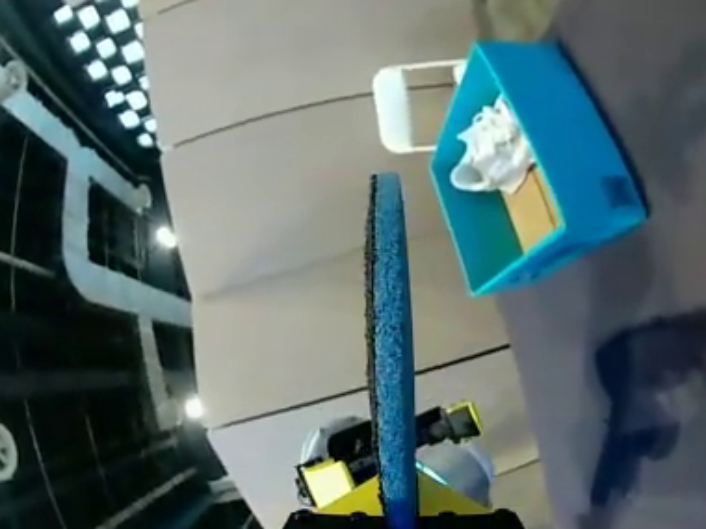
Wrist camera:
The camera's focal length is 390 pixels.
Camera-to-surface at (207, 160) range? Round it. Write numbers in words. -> one hundred eighty-seven centimetres
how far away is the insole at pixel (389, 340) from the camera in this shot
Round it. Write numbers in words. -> eight centimetres
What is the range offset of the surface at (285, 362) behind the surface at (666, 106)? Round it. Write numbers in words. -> one hundred thirty-nine centimetres
